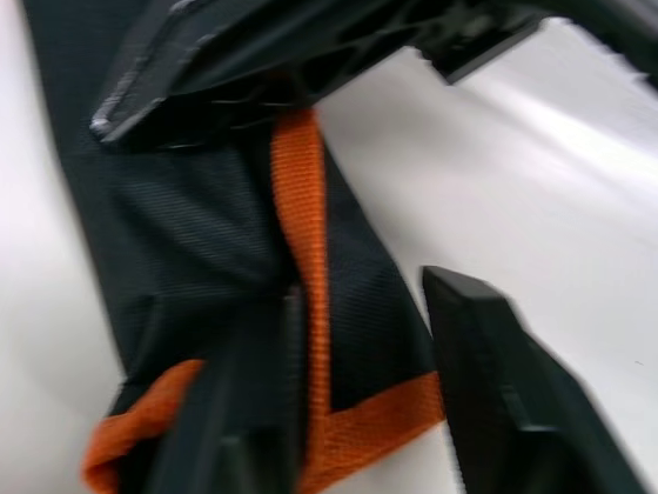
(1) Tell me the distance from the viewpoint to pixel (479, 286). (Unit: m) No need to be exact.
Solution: approximately 0.08 metres
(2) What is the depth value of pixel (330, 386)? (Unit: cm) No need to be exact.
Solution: approximately 9 centimetres
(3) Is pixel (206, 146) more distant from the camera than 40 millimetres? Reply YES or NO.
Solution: YES
